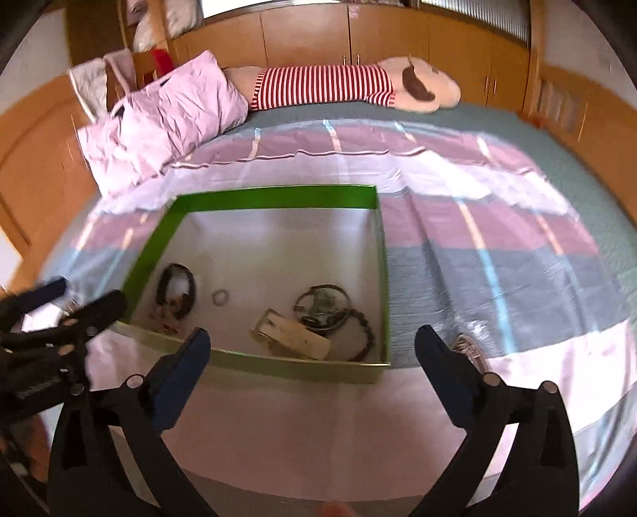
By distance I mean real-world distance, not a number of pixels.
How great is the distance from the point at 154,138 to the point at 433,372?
0.71 m

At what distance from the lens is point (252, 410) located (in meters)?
0.19

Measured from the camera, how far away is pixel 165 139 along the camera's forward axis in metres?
0.50

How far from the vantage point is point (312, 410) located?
188mm

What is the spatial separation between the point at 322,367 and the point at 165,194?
1.615 feet

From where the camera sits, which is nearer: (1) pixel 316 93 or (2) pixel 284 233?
(2) pixel 284 233

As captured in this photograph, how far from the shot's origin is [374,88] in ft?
2.32

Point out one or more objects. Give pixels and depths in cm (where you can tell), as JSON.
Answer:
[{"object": "small ring", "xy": [221, 297]}, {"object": "green-rimmed open box", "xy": [274, 195], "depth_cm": 29.2}, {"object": "beige card", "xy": [296, 336], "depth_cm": 18.0}, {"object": "dark bead strand", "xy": [367, 330]}]

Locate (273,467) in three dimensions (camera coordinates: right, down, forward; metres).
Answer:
(-0.036, 0.180, 0.154)

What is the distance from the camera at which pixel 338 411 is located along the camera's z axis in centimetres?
18.6

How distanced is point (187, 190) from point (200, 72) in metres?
0.46

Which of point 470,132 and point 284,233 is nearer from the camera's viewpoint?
point 284,233

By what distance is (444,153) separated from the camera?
459 millimetres

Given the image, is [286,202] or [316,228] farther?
[316,228]

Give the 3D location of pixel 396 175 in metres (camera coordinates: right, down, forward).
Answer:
(0.147, -0.152, 0.405)

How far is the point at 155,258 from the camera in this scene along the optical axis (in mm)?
263

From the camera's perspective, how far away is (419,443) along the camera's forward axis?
155 mm

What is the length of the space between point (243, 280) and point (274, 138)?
1.411ft
